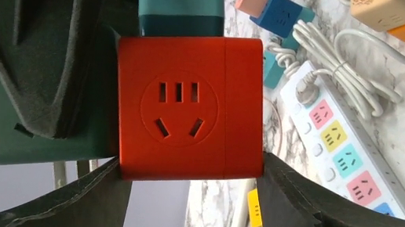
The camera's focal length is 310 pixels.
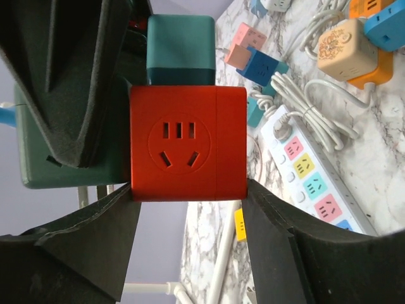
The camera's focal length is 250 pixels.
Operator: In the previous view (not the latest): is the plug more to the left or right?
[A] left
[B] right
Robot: [B]
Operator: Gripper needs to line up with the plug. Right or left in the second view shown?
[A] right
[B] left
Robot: [A]
